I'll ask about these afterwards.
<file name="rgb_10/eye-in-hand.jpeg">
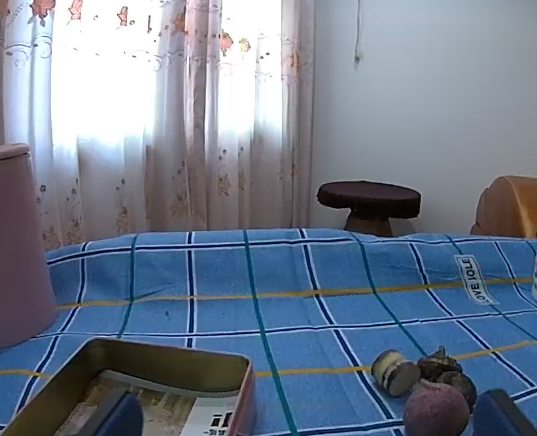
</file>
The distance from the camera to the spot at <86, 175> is 1.2 m.
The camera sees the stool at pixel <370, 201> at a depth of 2.2 m.
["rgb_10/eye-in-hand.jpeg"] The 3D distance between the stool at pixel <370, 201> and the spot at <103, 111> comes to 1.5 m.
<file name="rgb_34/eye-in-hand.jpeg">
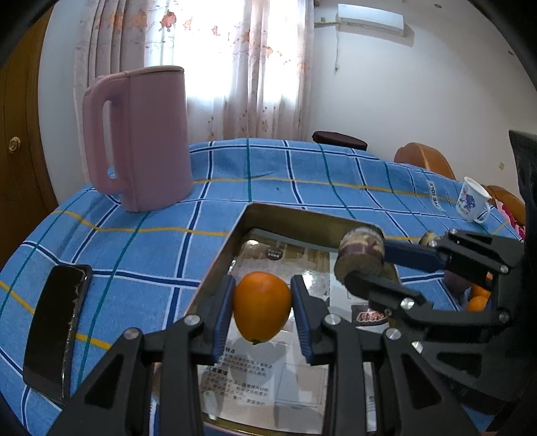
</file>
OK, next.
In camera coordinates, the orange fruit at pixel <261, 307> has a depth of 0.1 m.
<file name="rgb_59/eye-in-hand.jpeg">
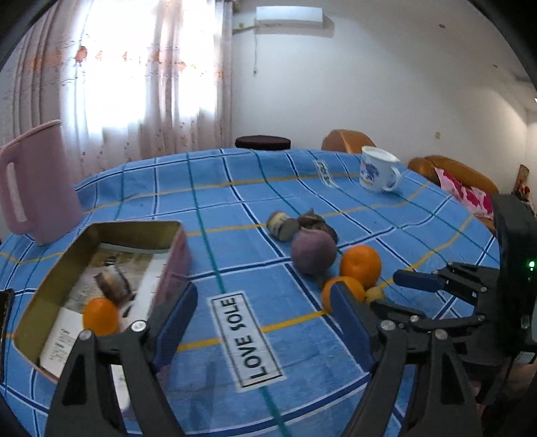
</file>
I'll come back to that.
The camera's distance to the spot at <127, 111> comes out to 0.9 m.
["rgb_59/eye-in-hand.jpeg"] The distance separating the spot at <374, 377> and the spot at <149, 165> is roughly 0.5 m.
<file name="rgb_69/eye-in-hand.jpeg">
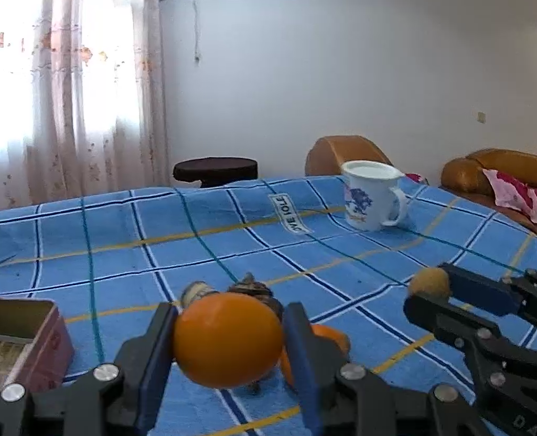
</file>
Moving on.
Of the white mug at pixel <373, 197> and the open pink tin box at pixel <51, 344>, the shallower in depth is the open pink tin box.
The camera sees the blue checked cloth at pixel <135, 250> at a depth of 0.4 m.
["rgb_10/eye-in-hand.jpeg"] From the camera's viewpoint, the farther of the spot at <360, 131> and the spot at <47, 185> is the spot at <360, 131>.
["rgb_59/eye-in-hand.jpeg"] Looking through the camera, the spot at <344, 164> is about 0.5 m away.
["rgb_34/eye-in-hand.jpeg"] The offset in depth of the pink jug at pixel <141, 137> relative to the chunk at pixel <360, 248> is 0.1 m.
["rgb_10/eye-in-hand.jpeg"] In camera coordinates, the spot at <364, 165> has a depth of 2.7 m.
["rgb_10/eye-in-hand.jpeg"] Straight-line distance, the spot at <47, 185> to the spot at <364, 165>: 2.1 m.
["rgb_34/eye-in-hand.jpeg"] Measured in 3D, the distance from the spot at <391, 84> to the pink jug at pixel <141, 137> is 2.7 m.
